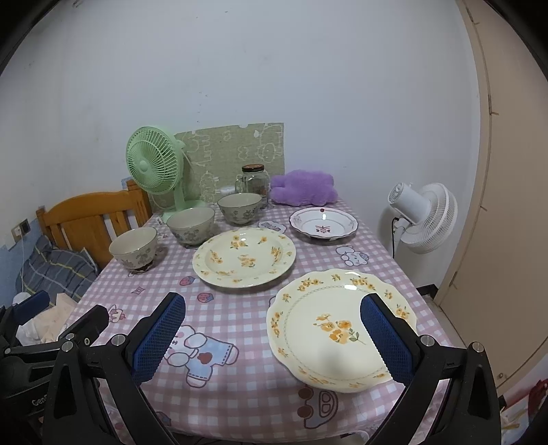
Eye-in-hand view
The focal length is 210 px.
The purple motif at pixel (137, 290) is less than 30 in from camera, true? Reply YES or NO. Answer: YES
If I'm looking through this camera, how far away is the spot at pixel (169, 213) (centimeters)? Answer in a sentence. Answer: Seen from the camera, the spot at pixel (169, 213) lies at a depth of 65.6 cm.
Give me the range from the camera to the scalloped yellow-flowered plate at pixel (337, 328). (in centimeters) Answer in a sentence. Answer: The distance from the camera to the scalloped yellow-flowered plate at pixel (337, 328) is 27.3 cm.
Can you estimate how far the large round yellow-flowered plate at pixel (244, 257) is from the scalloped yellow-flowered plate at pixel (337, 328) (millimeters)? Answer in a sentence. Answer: In the real scene, the scalloped yellow-flowered plate at pixel (337, 328) and the large round yellow-flowered plate at pixel (244, 257) are separated by 246 mm, point to point.
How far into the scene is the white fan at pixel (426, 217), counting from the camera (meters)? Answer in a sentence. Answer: The white fan at pixel (426, 217) has a depth from the camera of 0.600 m.
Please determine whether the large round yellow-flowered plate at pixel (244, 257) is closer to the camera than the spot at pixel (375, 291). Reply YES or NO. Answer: NO
